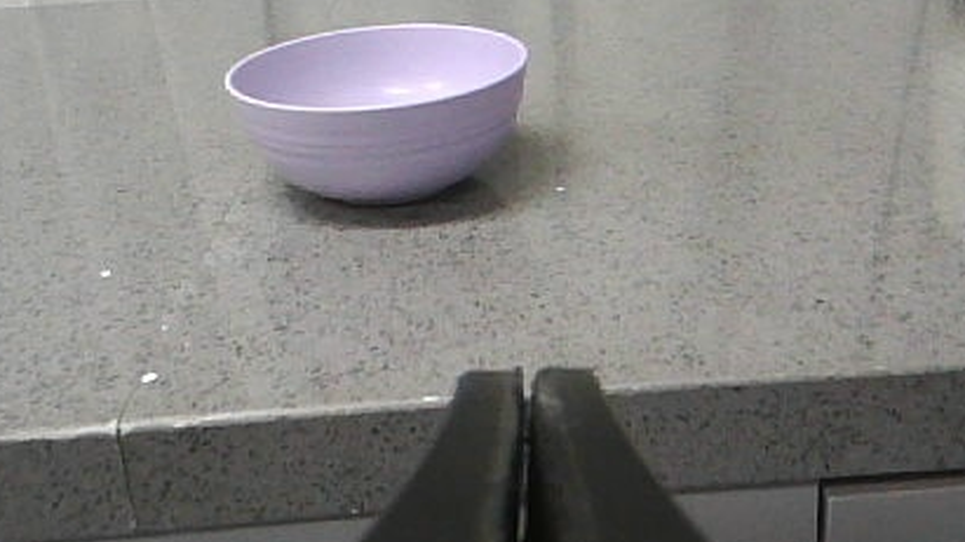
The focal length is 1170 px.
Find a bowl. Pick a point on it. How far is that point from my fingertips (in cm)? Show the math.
Where the fingertips would meet: pixel (530, 461), depth ≈ 12.0 cm
Bowl: pixel (367, 113), depth ≈ 46.1 cm
Forward = object depth − fingertip depth = 46.1 − 12.0 = 34.1 cm
Right of the fingertips ≈ -6.4 cm
Down from the fingertips ≈ -5.2 cm
Total distance = √(forward² + right² + down²) = √(34.1² + (-6.4)² + (-5.2)²) = 35.1 cm
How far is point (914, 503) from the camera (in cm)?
40.7
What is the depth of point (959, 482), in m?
0.404
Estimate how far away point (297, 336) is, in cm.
41.3
